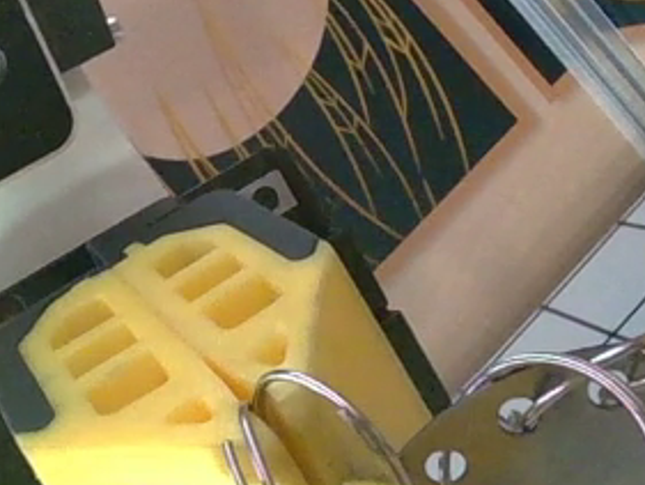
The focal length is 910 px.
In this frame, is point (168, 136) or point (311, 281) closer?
point (311, 281)

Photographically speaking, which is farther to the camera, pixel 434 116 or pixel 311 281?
pixel 434 116

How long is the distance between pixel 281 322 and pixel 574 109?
790 millimetres

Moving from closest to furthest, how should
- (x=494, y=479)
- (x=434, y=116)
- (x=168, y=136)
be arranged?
1. (x=494, y=479)
2. (x=168, y=136)
3. (x=434, y=116)

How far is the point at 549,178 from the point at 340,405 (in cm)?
79.0

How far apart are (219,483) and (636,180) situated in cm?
84.8

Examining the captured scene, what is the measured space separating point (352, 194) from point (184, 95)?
17.2 centimetres

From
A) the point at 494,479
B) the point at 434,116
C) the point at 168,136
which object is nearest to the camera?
the point at 494,479

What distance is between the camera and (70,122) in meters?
0.17

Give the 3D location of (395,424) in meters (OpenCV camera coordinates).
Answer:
(0.009, 0.024, 0.121)

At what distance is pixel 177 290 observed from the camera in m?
0.14

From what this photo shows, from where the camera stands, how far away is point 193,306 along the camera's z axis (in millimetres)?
129

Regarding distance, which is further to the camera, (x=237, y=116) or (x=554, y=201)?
(x=554, y=201)

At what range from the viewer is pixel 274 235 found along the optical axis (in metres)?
0.14

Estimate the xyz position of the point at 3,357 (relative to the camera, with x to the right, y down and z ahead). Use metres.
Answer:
(-0.049, 0.017, 0.135)

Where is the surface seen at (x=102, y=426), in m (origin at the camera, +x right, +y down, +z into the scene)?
(-0.027, 0.023, 0.111)

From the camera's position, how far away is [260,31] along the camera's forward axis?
2.524 feet

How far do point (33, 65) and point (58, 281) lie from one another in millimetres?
41

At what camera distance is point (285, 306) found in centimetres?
12.0

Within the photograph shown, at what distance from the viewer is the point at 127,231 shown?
16.4 centimetres

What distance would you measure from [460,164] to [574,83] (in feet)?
0.44

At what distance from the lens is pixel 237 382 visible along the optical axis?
109mm

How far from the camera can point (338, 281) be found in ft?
0.41
